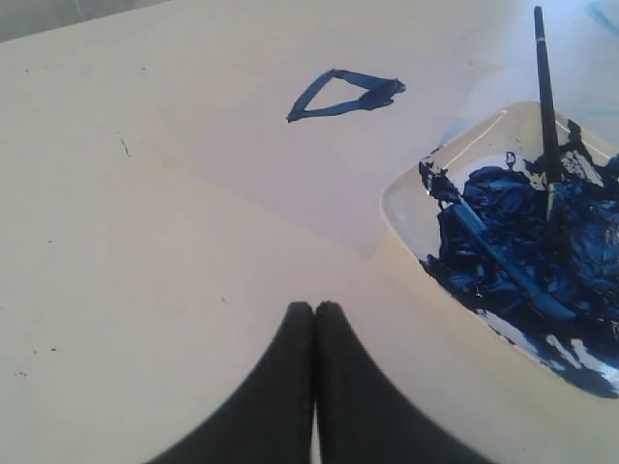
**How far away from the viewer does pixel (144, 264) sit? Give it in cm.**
38.7 cm.

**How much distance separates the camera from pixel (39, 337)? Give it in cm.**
34.7 cm.

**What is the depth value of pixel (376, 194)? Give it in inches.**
17.3 in.

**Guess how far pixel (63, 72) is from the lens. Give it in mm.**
546 mm.

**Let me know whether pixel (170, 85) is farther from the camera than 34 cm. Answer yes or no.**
Yes.

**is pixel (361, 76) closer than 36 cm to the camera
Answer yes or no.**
No.

